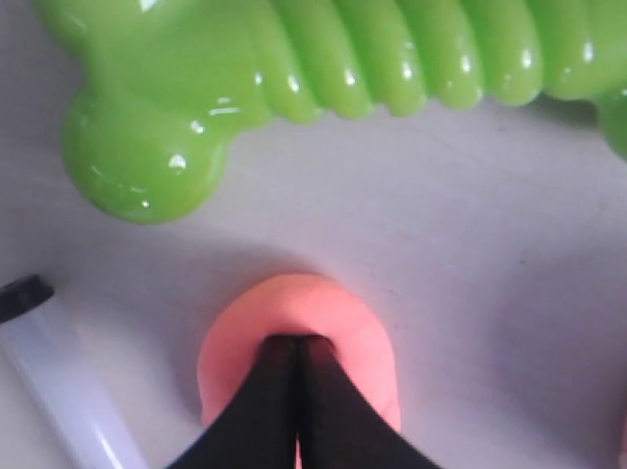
tool tip to the black-and-white marker at 59,392	5.7 cm
gripper-frame vertical shift to the green ribbed toy at 303,62	6.9 cm up
the green ribbed toy at 303,62 observed depth	8.8 cm
